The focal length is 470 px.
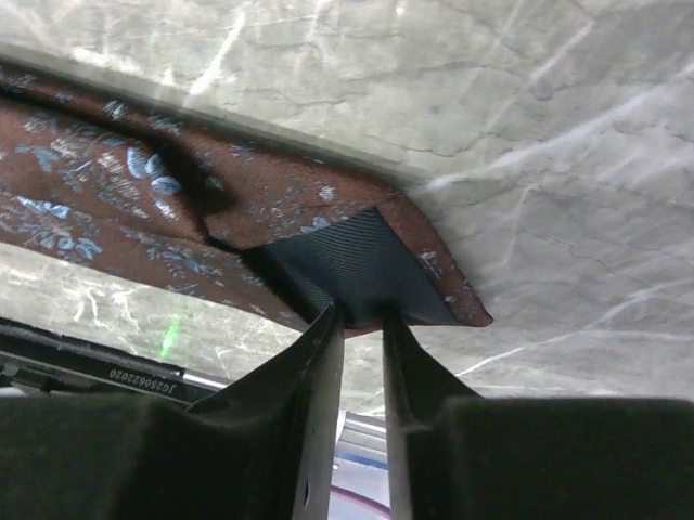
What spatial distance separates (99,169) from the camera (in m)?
0.108

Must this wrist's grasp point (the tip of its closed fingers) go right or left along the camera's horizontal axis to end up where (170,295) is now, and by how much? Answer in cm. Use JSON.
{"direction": "left", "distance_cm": 6.9}

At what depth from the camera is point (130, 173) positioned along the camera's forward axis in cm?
10.6

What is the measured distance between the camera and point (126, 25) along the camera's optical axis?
8.7cm

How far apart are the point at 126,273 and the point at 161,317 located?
45 mm

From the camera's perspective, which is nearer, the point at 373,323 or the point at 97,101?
the point at 97,101

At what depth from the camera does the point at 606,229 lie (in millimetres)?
98

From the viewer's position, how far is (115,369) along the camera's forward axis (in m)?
0.255

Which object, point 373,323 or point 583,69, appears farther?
point 373,323

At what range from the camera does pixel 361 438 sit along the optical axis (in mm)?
272

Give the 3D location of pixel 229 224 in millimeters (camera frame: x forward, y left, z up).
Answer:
(121, 29, 9)

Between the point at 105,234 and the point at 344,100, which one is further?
the point at 105,234

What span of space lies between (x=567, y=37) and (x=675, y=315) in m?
0.086

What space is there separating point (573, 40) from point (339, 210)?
5.7 cm

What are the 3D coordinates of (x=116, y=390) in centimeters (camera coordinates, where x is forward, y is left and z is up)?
(25.0, 11.8, -6.7)

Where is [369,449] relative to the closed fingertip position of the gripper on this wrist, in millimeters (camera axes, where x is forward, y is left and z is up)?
(135, -9, -96)

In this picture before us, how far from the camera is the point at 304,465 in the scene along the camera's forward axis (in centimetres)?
7.4

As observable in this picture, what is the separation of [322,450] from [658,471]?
0.075 metres

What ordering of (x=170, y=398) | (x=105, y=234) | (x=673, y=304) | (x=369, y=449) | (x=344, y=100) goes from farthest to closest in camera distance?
(x=369, y=449), (x=170, y=398), (x=105, y=234), (x=673, y=304), (x=344, y=100)

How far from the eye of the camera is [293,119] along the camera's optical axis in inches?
3.77

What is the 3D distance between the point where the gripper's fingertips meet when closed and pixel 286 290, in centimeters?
2.5

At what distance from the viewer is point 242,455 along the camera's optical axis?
4.8 centimetres

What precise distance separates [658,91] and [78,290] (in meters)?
0.199

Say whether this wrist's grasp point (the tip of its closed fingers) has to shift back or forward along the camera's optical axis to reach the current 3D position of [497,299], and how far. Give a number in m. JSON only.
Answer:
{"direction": "back", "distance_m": 0.020}

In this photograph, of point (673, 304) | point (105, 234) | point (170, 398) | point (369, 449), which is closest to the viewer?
point (673, 304)

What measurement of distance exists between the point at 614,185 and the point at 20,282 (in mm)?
214

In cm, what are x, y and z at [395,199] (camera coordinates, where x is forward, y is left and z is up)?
(10.3, -1.1, 1.3)
